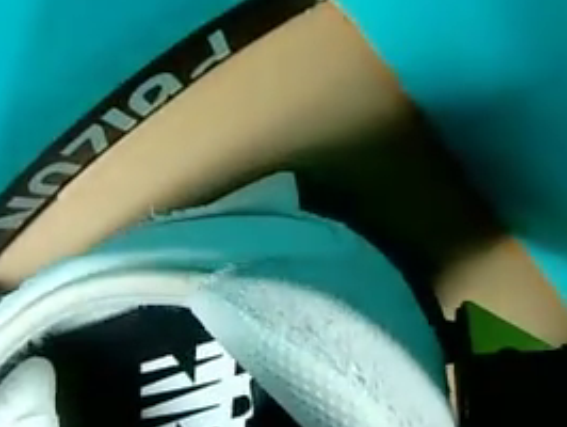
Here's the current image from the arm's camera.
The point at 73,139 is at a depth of 0.141 m.
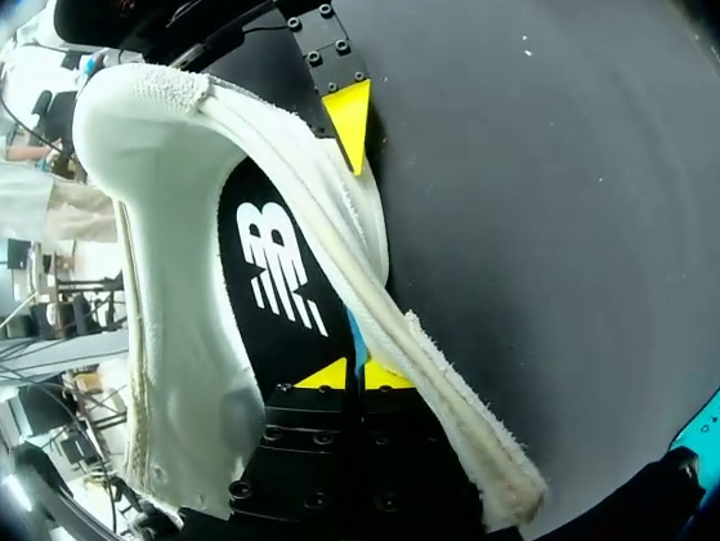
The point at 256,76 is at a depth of 0.153 m.
